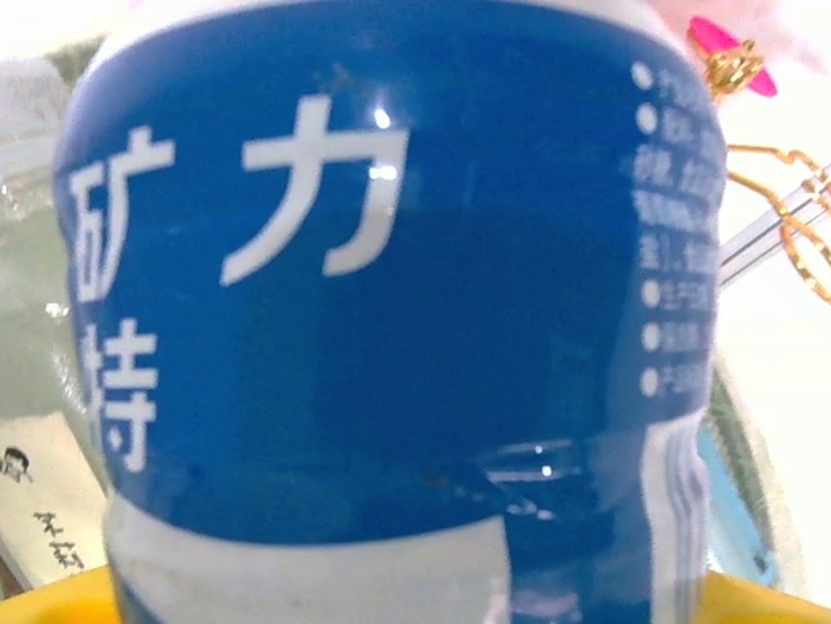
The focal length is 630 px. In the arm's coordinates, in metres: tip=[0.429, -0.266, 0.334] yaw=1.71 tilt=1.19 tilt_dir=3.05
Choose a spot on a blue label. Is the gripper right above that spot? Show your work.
Blue label: at (389, 367)
Where the gripper would land: (425, 574)
Offset right in the image ≈ -0.029 m
Offset up in the image ≈ 0.002 m
Image right, in the arm's axes = (cos(yaw), sin(yaw)) = (cos(1.71), sin(1.71)) = (-0.139, 0.990)
Image up, in the arm's axes = (-sin(yaw), cos(yaw)) = (-0.990, -0.139)
Move = offset right * image right + offset up * image up = -0.029 * (-0.139, 0.990) + 0.002 * (-0.990, -0.139) = (0.002, -0.029) m
New position = tip + move = (0.429, -0.266) + (0.002, -0.029) = (0.431, -0.295) m
Length of the move = sqrt(0.002^2 + (-0.029)^2) = 0.029 m
Lined up (within 0.02 m)? 0.029 >= 0.02, so no
